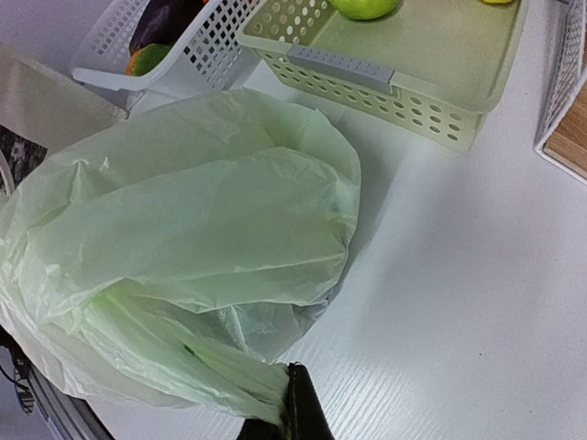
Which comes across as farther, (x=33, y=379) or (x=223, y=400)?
(x=33, y=379)

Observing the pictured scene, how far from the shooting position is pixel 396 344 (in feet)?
0.68

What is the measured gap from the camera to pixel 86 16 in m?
0.33

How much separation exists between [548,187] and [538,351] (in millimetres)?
125

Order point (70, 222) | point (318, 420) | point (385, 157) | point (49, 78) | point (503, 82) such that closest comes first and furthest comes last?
point (318, 420) < point (70, 222) < point (503, 82) < point (385, 157) < point (49, 78)

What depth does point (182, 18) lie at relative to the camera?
1.170 ft

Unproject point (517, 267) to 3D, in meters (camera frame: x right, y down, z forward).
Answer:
(0.169, 0.034, 0.187)

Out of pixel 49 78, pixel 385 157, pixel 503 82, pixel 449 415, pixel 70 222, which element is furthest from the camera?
pixel 49 78

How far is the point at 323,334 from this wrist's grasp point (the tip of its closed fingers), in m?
0.14

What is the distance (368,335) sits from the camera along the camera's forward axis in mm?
218

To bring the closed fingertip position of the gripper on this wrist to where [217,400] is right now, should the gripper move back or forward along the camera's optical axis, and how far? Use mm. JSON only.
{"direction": "back", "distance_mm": 24}

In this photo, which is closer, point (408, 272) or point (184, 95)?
point (408, 272)

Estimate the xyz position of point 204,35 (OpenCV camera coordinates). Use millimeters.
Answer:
(-74, -167, 244)

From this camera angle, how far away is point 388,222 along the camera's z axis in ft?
0.77

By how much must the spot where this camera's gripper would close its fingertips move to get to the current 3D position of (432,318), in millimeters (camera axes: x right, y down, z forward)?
(105, 18, 110)

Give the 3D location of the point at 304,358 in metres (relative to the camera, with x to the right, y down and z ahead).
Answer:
(0.014, 0.108, 0.231)

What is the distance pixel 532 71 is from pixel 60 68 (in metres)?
0.57

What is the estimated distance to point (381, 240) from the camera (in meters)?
0.23

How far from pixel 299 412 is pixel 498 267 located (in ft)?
0.65

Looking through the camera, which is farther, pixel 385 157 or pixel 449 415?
pixel 385 157

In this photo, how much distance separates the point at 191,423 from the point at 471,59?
1.424 ft

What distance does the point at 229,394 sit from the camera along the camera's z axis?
70mm

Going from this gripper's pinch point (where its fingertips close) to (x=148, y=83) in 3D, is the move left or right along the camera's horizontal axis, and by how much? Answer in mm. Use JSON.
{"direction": "left", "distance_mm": 116}

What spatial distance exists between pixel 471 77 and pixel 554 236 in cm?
15.3

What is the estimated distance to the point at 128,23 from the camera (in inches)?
14.51

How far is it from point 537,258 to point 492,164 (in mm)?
81

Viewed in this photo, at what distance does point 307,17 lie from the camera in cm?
27.0
